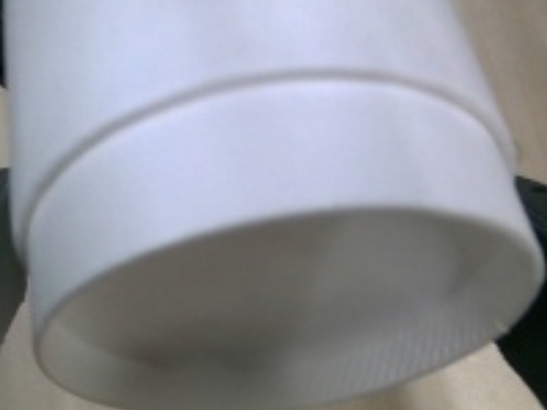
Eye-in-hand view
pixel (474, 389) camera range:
15 cm
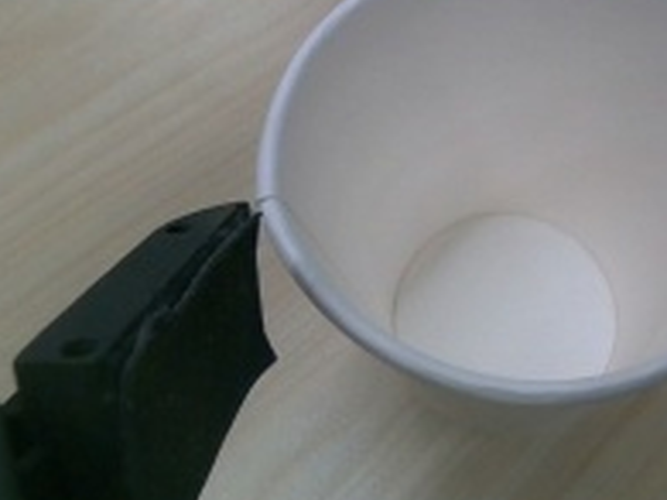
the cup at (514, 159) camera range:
19 cm
